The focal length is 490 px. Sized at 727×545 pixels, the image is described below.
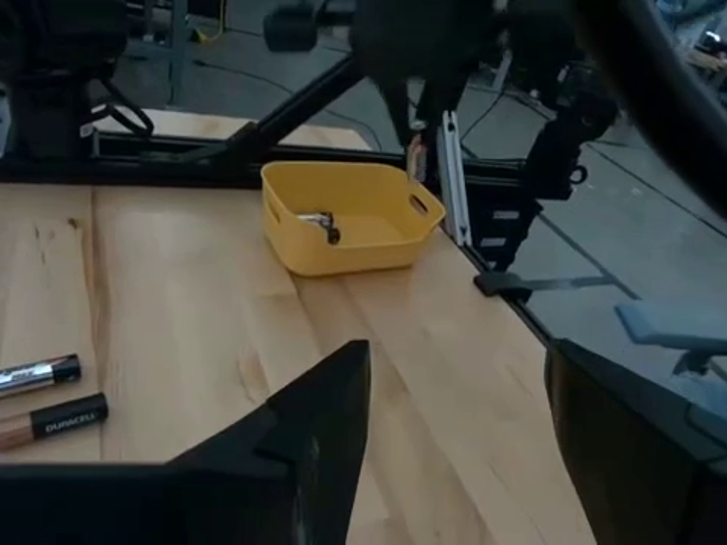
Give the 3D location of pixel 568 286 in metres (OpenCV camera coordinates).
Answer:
(0.965, 0.068, 2.222)

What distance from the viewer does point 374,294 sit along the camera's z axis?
425 millimetres

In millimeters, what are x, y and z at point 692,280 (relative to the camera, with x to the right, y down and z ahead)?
(1845, 46, 2572)

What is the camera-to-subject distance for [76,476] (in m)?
0.04

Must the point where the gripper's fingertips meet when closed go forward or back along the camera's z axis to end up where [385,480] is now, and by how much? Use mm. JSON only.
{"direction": "forward", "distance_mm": 175}

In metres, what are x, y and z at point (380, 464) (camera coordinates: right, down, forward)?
(0.011, 0.114, 0.291)

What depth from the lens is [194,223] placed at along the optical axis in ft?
1.46

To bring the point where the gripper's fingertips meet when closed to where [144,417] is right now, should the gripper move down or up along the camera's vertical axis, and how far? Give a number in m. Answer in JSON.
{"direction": "down", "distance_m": 0.061}

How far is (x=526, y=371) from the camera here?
38.9cm

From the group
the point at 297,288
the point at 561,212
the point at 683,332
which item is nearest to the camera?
the point at 297,288

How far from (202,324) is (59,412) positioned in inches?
4.10

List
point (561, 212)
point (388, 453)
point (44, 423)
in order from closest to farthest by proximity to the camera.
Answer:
1. point (44, 423)
2. point (388, 453)
3. point (561, 212)

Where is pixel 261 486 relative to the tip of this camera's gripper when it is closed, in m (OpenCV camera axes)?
(-0.031, 0.001, -0.058)

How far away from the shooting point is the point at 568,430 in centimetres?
8.9

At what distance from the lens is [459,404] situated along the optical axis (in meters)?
0.34

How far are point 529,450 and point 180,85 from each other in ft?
9.97

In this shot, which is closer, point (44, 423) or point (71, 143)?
point (44, 423)

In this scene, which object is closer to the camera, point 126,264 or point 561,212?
point 126,264

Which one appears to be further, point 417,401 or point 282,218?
point 282,218

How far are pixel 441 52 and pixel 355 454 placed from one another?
0.22m

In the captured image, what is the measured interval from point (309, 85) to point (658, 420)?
48.1 cm

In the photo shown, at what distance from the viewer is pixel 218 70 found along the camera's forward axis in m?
3.25

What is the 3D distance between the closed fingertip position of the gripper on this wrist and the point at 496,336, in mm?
326

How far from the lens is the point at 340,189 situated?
0.49 m

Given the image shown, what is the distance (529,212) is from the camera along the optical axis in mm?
701

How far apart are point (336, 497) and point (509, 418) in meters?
0.29

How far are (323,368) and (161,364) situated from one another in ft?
0.85
